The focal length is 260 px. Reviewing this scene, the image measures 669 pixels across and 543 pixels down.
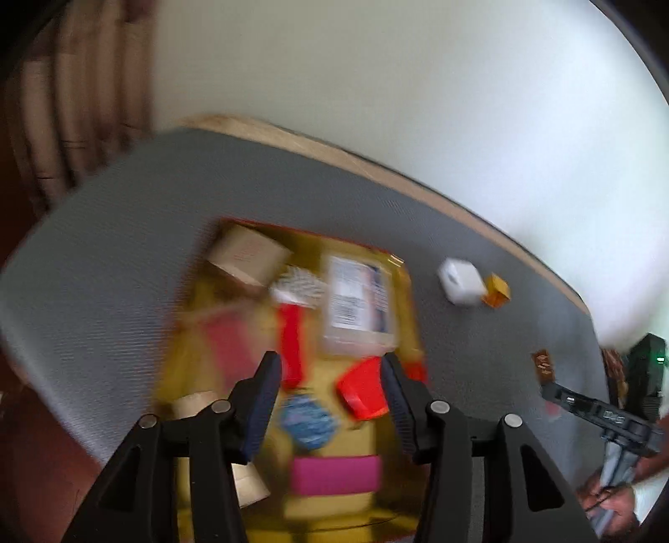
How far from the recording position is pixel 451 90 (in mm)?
326

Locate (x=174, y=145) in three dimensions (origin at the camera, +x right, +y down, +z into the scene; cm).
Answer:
(-27.5, -25.1, 34.5)

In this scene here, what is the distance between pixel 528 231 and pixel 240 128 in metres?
0.684

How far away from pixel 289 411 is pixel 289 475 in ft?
0.176

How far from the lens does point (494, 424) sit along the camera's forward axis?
0.066 meters

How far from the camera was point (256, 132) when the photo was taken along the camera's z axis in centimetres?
42.7

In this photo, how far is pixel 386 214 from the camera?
1.210 feet

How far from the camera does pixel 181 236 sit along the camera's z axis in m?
0.241

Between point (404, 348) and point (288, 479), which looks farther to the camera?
point (404, 348)

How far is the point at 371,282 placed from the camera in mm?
230

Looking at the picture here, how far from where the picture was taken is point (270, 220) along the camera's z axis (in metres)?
0.296

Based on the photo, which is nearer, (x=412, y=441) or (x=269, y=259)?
(x=412, y=441)

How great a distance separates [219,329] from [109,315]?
116mm

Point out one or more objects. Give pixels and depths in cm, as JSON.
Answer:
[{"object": "pink block", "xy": [335, 474], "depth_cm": 14.4}, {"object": "gold-lined box", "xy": [402, 300], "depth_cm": 22.2}]

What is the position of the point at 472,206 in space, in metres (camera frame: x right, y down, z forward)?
(0.318, -0.177, 0.490)

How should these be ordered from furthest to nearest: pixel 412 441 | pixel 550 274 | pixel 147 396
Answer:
pixel 550 274 → pixel 147 396 → pixel 412 441

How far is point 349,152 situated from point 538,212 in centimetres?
45.8

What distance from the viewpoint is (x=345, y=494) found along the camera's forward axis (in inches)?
5.36
